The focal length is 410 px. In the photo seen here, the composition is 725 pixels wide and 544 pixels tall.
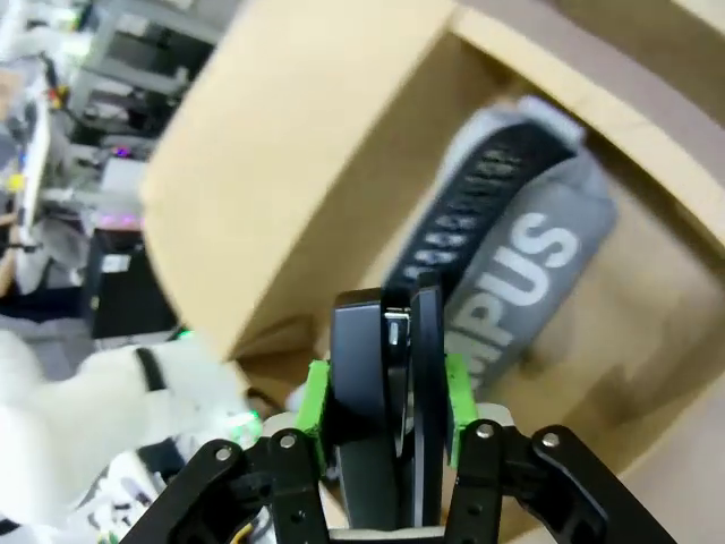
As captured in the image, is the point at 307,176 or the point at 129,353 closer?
the point at 307,176

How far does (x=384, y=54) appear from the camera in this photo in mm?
173

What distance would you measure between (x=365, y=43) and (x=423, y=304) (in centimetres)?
13.4

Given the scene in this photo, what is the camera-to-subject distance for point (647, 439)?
13.2cm

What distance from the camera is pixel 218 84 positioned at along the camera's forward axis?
0.265 meters

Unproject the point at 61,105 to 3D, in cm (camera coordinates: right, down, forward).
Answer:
(-124.7, -72.4, 127.2)

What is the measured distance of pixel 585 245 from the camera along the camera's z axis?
0.179 meters

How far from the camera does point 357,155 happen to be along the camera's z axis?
18.9 centimetres

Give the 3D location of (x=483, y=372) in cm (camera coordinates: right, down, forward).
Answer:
(6.6, 5.0, 21.5)

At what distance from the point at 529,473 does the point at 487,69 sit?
194mm

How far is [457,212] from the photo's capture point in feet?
0.510

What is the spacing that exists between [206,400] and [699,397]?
451mm

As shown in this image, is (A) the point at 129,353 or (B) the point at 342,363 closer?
(B) the point at 342,363

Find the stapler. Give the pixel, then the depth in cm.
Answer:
[380,341], 13.3 cm

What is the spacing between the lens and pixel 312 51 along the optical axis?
20.3 centimetres

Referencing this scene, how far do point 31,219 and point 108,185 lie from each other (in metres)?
0.438

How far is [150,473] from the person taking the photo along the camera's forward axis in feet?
2.169

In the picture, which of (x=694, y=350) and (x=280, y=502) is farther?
(x=694, y=350)
